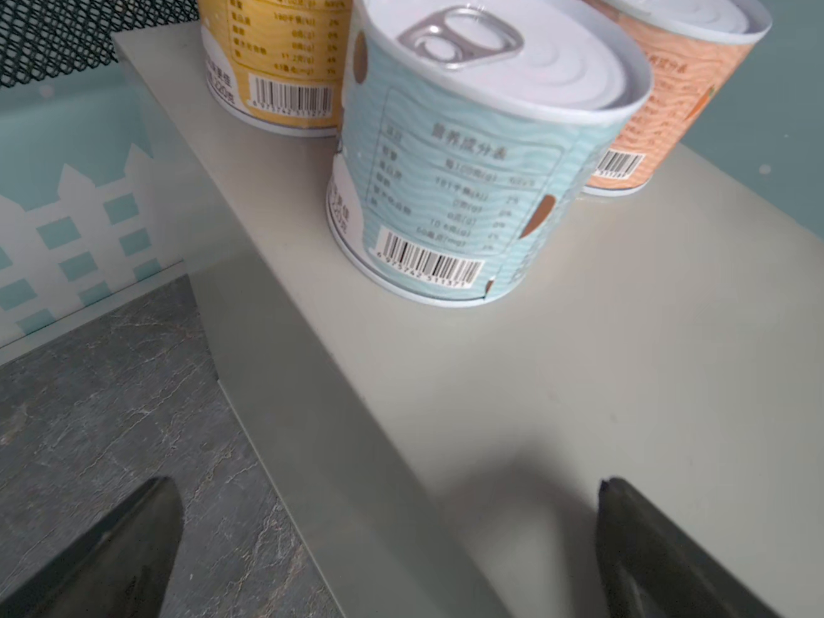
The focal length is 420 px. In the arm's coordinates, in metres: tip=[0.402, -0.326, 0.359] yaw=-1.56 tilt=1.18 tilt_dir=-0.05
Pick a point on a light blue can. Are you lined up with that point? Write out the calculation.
Light blue can: at (464, 129)
Spot straight below the gripper: (315, 612)
Offset right in the image ≈ 0.009 m
Offset up in the image ≈ 0.056 m
Image right, in the arm's axes = (cos(yaw), sin(yaw)) = (cos(-1.56), sin(-1.56)) = (0.011, -1.000)
Image up, in the arm's axes = (-sin(yaw), cos(yaw)) = (1.000, 0.011)
Move = offset right · image right + offset up · image up = 0.009 · (0.011, -1.000) + 0.056 · (1.000, 0.011) = (0.056, -0.008) m
New position = tip + move = (0.402, -0.326) + (0.056, -0.008) = (0.458, -0.334) m
Length of the move = √(0.056² + (-0.008)²) = 0.057 m
Lined up (within 0.02 m)? 0.057 ≥ 0.02, so no
